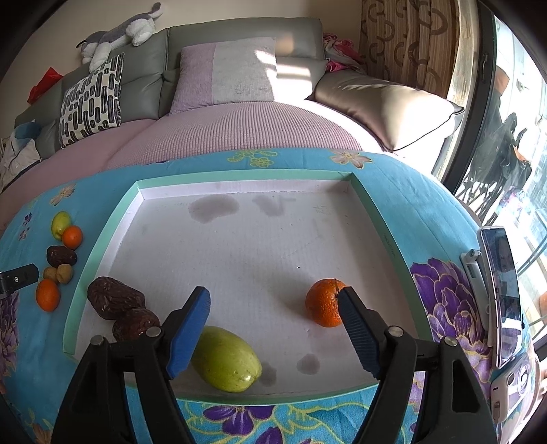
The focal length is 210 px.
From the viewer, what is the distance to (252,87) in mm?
584

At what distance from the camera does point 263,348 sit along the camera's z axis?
0.138 m

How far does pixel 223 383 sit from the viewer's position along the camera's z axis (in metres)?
0.095

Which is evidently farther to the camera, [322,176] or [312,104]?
[312,104]

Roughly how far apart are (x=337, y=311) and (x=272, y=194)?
0.555 feet

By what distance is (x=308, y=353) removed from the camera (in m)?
0.135

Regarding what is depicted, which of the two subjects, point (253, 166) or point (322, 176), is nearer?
point (322, 176)

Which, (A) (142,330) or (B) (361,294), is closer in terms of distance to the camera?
(A) (142,330)

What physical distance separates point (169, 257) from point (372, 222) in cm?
21.4

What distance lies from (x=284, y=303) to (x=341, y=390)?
85mm

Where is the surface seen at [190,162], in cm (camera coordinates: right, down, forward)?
(-14.1, -12.3, 32.4)

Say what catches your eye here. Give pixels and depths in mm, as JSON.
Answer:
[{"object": "tray", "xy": [240, 182], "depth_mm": 254}]

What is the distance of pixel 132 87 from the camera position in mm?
626

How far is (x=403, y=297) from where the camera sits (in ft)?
0.498

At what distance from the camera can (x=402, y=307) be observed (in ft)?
0.491

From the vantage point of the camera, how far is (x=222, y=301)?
16.3 centimetres

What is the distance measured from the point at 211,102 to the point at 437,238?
0.730 m

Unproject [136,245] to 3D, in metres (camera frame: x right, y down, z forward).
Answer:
(-0.151, 0.012, 0.199)
